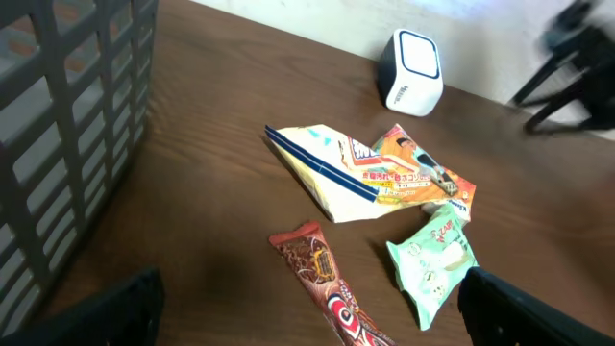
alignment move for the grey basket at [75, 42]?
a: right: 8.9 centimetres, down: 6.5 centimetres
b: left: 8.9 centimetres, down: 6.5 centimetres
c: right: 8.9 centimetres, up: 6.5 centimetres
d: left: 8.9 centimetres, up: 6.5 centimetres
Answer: d
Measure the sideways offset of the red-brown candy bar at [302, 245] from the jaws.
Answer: left: 0.6 centimetres
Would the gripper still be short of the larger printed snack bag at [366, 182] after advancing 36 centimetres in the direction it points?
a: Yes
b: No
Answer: b
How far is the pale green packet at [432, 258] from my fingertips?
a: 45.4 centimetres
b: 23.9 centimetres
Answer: b
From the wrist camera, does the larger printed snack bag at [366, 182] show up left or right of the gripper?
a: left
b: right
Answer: b
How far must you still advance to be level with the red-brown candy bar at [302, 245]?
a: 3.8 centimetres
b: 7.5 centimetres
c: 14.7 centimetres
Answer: c
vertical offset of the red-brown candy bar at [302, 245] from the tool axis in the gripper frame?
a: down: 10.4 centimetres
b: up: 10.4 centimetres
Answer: a
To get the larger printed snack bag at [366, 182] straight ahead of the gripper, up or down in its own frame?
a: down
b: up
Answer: a
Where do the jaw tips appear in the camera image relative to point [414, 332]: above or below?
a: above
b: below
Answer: a
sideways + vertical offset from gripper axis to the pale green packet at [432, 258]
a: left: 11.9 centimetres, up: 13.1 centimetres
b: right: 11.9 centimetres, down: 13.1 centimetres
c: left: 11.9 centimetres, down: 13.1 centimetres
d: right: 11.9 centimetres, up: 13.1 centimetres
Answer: b
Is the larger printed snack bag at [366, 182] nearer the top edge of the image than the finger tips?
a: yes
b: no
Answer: a
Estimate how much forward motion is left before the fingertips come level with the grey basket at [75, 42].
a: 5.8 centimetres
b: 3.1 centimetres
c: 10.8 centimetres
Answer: a
